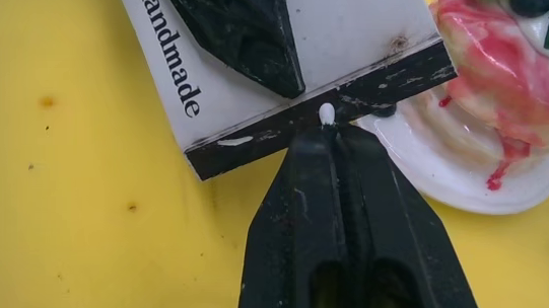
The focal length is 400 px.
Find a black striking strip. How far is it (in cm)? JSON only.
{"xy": [428, 68], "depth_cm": 10.4}
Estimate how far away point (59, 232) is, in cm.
13.2
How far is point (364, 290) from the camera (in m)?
0.062
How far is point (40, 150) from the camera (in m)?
0.144
